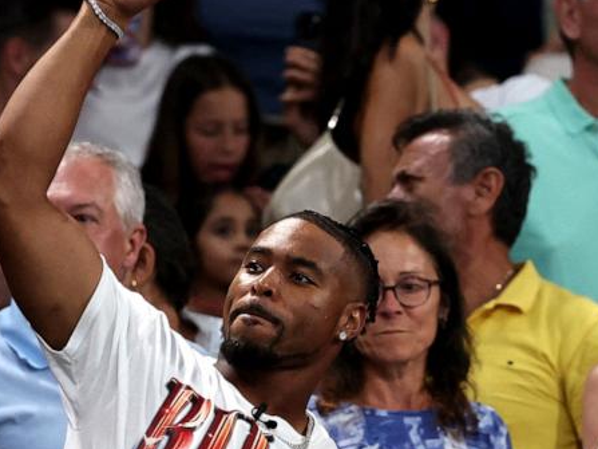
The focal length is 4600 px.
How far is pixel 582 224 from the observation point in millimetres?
14134

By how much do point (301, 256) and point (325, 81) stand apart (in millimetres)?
4687

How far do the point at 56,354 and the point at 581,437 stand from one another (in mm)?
3522

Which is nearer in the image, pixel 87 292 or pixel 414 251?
pixel 87 292

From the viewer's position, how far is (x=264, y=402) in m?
9.76

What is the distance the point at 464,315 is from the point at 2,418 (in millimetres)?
1522

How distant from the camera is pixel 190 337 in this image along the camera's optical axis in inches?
525

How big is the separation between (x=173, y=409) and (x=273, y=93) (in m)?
8.84

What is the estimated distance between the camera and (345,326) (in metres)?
10.1

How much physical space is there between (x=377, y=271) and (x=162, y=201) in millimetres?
2554

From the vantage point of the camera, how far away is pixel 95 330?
9.00 metres

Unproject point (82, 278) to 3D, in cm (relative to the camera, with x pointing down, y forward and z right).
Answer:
(10, 890, -42)

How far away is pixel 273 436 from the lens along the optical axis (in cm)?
950

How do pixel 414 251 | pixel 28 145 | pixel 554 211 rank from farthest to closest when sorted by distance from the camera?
pixel 554 211 > pixel 414 251 > pixel 28 145

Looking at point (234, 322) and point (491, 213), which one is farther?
point (491, 213)

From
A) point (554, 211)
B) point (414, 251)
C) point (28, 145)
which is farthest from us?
point (554, 211)

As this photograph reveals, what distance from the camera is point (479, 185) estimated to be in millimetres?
13262

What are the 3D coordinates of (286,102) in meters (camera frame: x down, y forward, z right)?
(-0.43, 16.25, -0.04)

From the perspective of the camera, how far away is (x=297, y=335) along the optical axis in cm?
979

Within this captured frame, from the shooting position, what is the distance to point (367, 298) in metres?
10.2

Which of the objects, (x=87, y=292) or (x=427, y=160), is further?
(x=427, y=160)

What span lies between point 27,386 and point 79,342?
91.8 inches

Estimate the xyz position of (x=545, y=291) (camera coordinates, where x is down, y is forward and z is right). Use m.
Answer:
(0.19, 12.95, 0.69)
